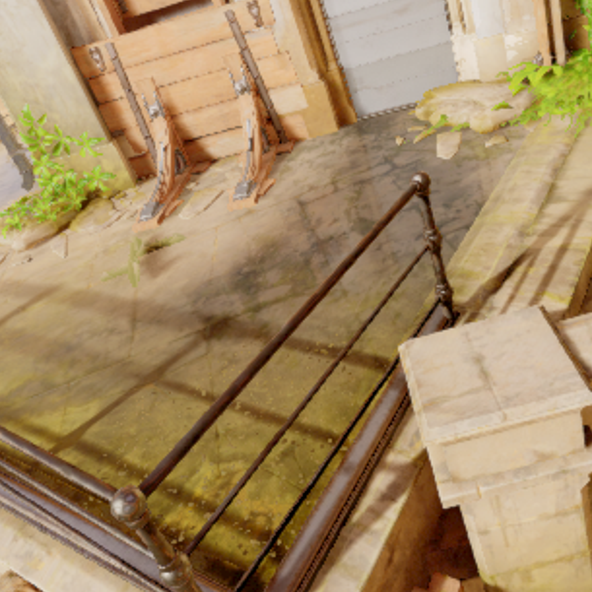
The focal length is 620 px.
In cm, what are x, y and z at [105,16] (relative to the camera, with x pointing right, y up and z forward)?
(-199, 294, 633)

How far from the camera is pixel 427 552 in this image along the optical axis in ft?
10.6

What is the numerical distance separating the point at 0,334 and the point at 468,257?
3901mm

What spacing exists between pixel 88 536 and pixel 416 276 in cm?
243

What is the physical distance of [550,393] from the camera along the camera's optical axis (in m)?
2.23

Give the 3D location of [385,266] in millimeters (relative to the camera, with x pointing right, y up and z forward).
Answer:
(635, 223, 4360)

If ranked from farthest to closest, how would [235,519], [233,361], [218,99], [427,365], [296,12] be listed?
[218,99] > [296,12] > [233,361] > [235,519] > [427,365]

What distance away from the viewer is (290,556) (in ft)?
8.88

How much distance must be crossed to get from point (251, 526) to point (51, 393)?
209 centimetres

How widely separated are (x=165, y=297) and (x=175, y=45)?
2981mm

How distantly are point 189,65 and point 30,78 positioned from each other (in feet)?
5.71

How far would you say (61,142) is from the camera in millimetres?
7049

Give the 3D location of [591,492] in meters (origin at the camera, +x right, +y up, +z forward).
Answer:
(1.29, -0.84, 2.75)

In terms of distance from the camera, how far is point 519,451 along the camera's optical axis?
2.40m

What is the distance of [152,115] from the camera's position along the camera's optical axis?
6.74 m

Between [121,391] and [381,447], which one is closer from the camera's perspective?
[381,447]

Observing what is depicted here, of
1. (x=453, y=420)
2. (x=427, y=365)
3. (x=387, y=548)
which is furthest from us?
(x=387, y=548)

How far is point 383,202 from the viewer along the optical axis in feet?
16.8

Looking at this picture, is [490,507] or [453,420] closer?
[453,420]

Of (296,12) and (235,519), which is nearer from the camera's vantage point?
(235,519)

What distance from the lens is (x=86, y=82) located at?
6.81 m

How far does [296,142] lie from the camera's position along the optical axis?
6.84 metres

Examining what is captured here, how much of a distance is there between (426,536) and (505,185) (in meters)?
2.65
